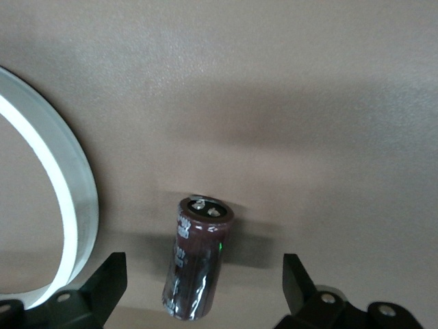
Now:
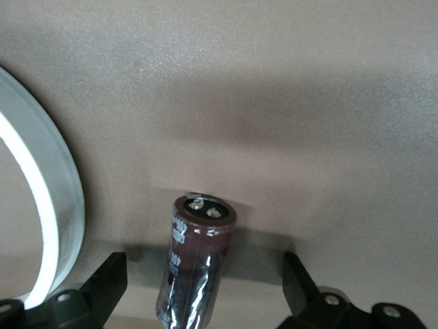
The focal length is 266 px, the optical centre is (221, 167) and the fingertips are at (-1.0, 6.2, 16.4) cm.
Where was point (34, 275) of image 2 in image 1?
[55, 267]
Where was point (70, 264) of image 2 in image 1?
[85, 258]
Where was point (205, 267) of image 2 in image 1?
[206, 259]
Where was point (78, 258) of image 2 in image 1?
[92, 253]
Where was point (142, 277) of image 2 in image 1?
[151, 268]
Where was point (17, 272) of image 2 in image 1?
[37, 266]
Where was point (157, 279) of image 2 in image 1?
[164, 271]
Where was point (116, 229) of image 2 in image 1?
[126, 228]
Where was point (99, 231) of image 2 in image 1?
[111, 229]
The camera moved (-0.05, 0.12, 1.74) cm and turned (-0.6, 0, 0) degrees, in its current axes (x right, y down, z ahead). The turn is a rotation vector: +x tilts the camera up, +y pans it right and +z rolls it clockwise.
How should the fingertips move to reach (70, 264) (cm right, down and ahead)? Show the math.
In image 1: (85, 258)
Lens distortion: small
With the camera's turn undone = (85, 258) rotated by (0.6, 0, 0) degrees = (85, 255)
Parallax in x = 85 − 70 = 15 px
Pixels from centre = 85 − 221 = -136 px
Depth = (focal length × move right − pixels from centre × move ahead) / parallax = (266 × (-0.05) − (-136) × 1.74) / 15 = (-13.3 − (-236.64)) / 15 = 223.34 / 15 = 14.9 cm
Right of the camera = (x − centre x) × depth / focal length = (70 − 221) × 14.9 / 266 = -8.5 cm
Down from the camera = (y − centre y) × depth / focal length = (264 − 167) × 14.9 / 266 = 5.4 cm
Offset = (right, down, depth) − fingertips = (-8.5, 5.4, 14.9) − (-1.0, 6.2, 16.4) = (-7.5, -0.8, -1.5) cm
Is that point where the fingertips would close? no
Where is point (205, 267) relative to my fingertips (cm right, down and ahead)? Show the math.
In image 1: (206, 259)
Lens distortion: small
With the camera's turn undone = (206, 259) rotated by (0.6, 0, 0) degrees = (206, 256)
Parallax in y = 256 − 267 = -11 px
Pixels from centre = 256 − 167 = 89 px
Depth = (focal length × move down − pixels from centre × move ahead) / parallax = (266 × 0.12 − 89 × 1.74) / (-11) = (31.92 − 154.86) / (-11) = -122.94 / (-11) = 11.2 cm
Right of the camera = (x − centre x) × depth / focal length = (205 − 221) × 11.2 / 266 = -0.7 cm
Down from the camera = (y − centre y) × depth / focal length = (267 − 167) × 11.2 / 266 = 4.2 cm
Offset = (right, down, depth) − fingertips = (-0.7, 4.2, 11.2) − (-1.0, 6.2, 16.4) = (0.3, -2.0, -5.2) cm
Is that point where the fingertips would close? no
